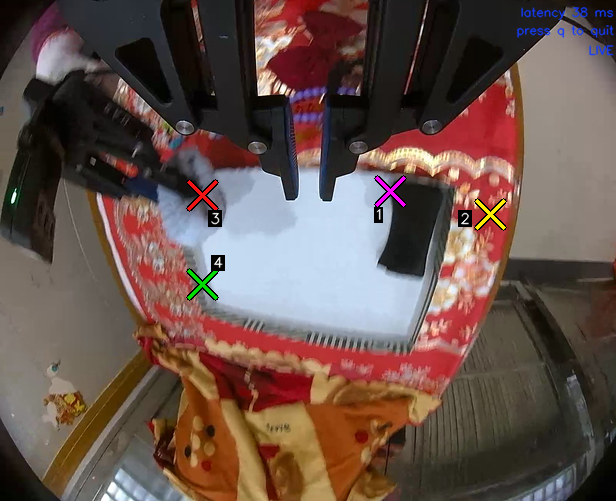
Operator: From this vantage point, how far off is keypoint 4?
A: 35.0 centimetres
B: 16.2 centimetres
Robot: A
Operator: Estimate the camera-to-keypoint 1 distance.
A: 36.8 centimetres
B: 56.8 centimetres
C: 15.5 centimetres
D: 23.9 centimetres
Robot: D
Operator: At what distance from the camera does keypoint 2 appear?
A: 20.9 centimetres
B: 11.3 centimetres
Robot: A
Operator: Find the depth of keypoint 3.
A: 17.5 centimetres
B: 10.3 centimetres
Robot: A
